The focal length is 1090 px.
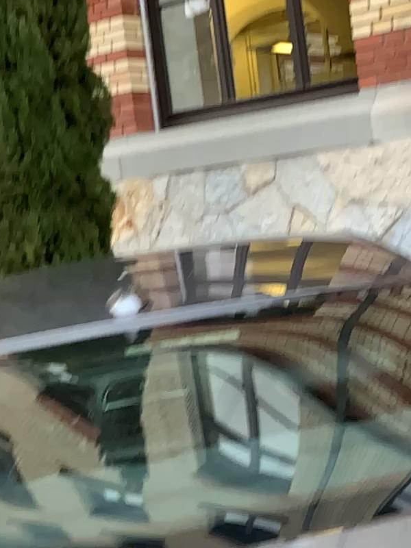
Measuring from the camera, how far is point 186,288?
1.90 metres

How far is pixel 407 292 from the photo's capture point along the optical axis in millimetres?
1855

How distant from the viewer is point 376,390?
1.73m

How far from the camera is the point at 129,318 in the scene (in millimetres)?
1875

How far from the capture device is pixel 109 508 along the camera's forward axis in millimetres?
1426

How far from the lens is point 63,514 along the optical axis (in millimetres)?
1452

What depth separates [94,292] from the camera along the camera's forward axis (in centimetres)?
198

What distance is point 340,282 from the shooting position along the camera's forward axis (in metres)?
1.87
